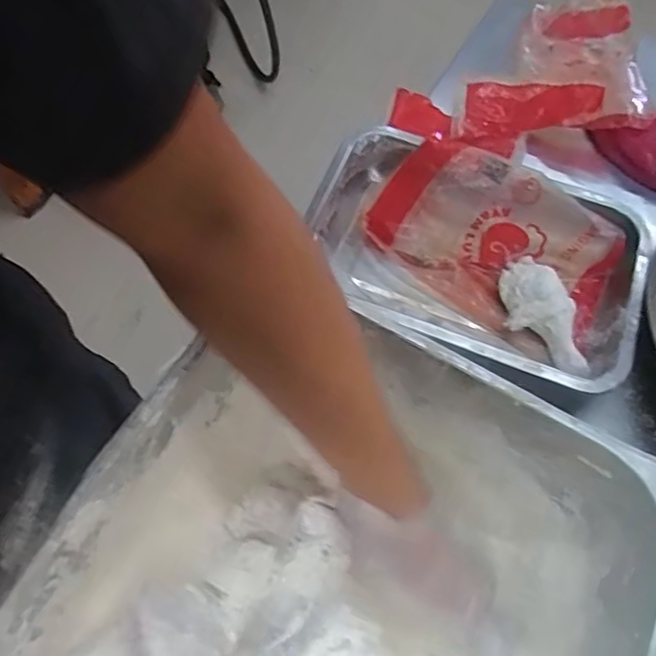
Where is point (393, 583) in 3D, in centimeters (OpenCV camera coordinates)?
(4.4, 16.7, 42.2)

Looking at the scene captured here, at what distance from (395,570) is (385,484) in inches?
3.00

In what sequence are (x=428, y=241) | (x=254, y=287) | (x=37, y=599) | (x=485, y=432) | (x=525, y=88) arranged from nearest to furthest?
(x=254, y=287)
(x=37, y=599)
(x=485, y=432)
(x=428, y=241)
(x=525, y=88)

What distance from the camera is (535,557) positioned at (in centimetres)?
46.2

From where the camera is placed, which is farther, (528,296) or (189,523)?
(528,296)

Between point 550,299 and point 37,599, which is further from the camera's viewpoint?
point 550,299

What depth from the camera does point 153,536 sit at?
1.456 feet

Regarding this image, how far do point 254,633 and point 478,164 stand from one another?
433 mm

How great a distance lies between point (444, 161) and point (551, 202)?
0.11m

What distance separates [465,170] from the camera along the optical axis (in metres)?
0.59

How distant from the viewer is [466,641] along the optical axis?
0.41 meters

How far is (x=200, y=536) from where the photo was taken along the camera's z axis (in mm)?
464

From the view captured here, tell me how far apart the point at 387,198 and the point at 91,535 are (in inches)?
15.07

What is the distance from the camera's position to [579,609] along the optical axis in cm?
42.3

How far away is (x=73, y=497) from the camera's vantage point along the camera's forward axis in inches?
14.35

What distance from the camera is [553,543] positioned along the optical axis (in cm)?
45.4

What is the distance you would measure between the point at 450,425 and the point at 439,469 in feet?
0.23

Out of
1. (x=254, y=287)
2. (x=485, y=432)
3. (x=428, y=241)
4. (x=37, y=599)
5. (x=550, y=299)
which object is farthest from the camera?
(x=428, y=241)

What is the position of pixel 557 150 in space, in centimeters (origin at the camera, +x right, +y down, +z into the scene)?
(26.0, -20.1, 68.9)

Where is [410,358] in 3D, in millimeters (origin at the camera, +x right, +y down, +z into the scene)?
(57, 20, 429)

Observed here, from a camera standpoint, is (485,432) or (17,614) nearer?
(17,614)

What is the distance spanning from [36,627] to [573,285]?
514 millimetres

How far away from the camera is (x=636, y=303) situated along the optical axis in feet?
1.79
